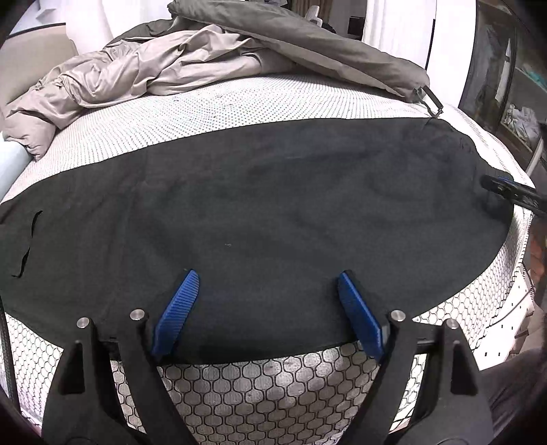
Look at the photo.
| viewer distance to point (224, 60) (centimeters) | 47.7 |
